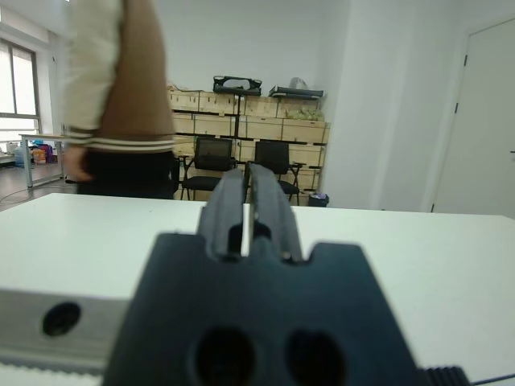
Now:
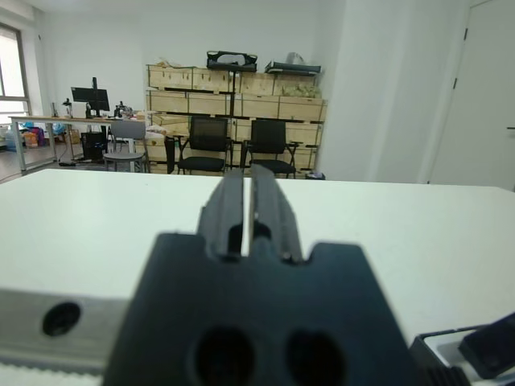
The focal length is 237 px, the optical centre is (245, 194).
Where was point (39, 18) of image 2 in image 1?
[53, 41]
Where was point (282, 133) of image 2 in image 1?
[286, 154]
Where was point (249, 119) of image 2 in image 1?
[253, 140]
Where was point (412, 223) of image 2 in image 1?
[417, 258]
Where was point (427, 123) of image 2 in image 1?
[430, 146]
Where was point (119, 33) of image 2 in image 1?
hidden
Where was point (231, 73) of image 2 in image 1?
[236, 97]
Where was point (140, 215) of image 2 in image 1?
[142, 247]
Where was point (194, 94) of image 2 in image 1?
[200, 116]
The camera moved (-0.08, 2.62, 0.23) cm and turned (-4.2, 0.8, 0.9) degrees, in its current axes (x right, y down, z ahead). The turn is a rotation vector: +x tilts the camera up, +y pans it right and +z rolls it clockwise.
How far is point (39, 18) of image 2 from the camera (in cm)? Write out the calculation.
In image 1: (53, 41)
Lens distortion: too large to triangulate
Depth ≈ 363.2 cm
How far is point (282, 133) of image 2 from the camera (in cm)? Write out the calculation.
In image 1: (286, 154)
Lens distortion: small
Without the rotation = (286, 154) rotated by (4.2, -0.8, -0.9) degrees = (282, 135)
Parallax in y = 135 - 133 = 2 px, too small to triangulate
Depth ≈ 266.3 cm
